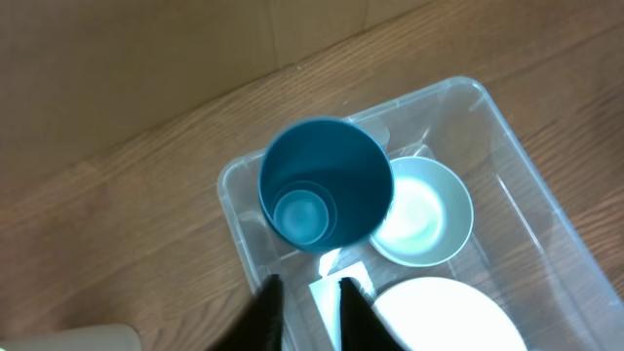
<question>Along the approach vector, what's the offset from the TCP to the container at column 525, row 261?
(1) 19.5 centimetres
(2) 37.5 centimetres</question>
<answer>(1)</answer>
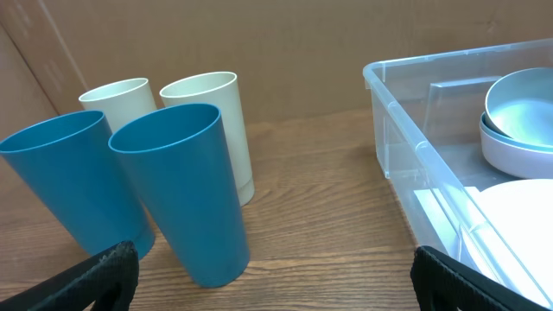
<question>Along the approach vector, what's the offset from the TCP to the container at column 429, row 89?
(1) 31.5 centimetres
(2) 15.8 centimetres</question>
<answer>(1)</answer>
